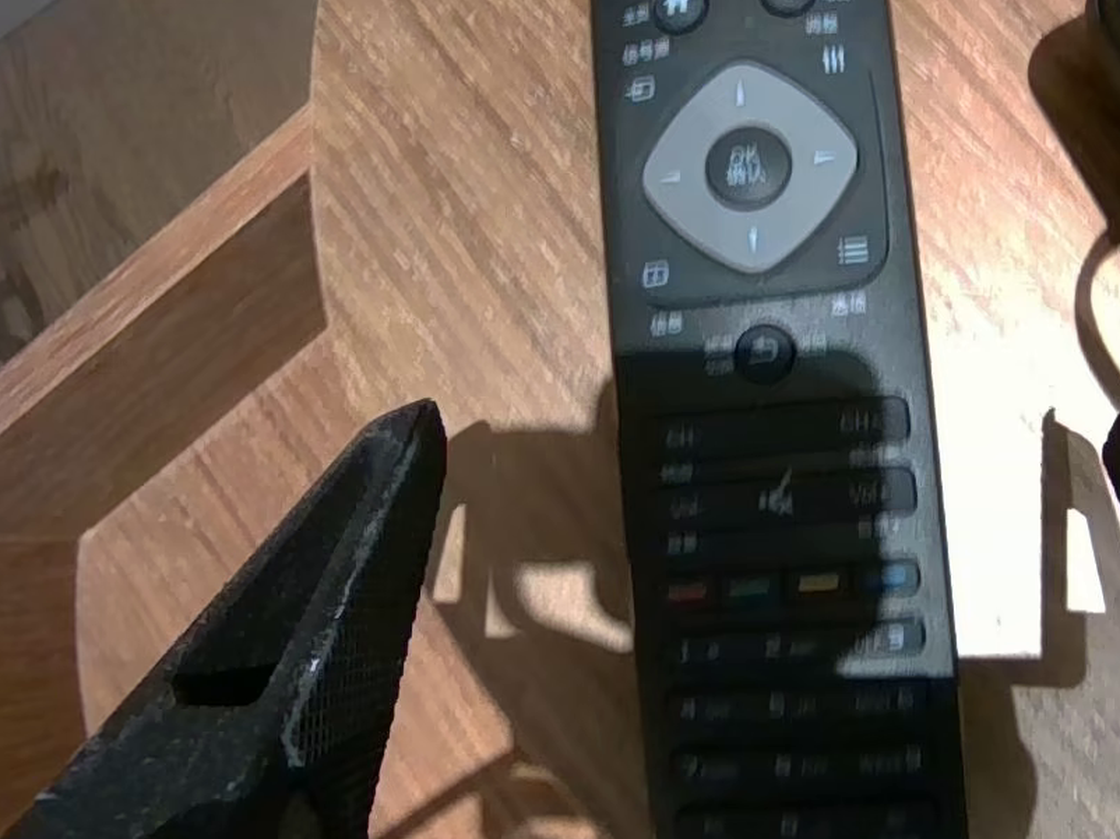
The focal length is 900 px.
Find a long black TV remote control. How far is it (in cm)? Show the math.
Pixel: (770, 345)
Edges: (621, 462), (933, 438)
Size in the image = √((933 − 621)² + (462 − 438)²) = 313 px
Physical size ≈ 4.8 cm
Depth = focal length × physical size / size in the image = 900 × 4.8 / 313 = 13.8 cm
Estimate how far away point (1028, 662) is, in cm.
15.2
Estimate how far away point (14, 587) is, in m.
0.274
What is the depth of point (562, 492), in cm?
16.2
